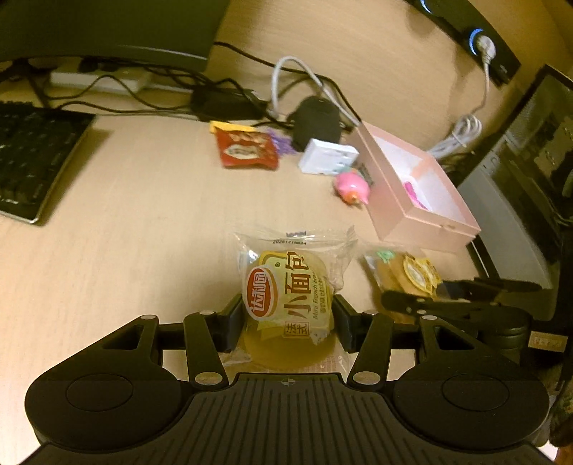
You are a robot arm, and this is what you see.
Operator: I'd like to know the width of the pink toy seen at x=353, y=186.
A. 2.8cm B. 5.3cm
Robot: B
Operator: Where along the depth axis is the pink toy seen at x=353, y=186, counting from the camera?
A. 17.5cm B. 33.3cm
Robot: B
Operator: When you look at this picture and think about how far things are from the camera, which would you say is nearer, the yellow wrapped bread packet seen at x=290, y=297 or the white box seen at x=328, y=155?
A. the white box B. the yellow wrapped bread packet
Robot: B
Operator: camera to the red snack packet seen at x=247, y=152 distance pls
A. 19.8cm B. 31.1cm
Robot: B
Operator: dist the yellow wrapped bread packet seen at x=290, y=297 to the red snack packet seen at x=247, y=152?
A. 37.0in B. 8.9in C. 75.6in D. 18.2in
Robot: B
